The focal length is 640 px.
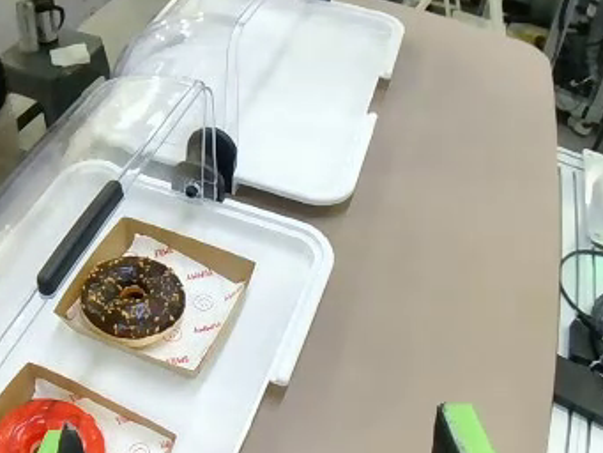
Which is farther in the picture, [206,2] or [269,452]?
[206,2]

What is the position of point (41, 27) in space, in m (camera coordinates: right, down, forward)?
(-0.721, -0.572, 1.649)

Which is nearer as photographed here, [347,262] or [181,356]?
[181,356]

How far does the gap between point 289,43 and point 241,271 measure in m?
0.451

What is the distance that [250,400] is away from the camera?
0.517m

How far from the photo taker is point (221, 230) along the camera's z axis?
0.632 metres

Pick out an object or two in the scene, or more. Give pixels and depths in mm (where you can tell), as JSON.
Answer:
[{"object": "open white display case", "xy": [257, 338], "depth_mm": 560}, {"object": "red-glazed donut", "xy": [36, 441]}]

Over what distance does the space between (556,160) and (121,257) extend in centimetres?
58.9

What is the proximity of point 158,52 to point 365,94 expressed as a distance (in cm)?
32.7

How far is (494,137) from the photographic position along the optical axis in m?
0.843

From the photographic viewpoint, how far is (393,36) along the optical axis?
0.939 metres

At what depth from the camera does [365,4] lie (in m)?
1.065

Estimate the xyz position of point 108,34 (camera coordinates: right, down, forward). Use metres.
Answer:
(-0.803, -0.827, 2.563)

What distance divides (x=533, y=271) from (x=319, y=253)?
25.1cm

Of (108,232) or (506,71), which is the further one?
(506,71)

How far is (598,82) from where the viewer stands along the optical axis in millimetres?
2456

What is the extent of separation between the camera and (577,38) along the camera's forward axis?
2605 mm

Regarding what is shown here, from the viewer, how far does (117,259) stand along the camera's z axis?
576mm
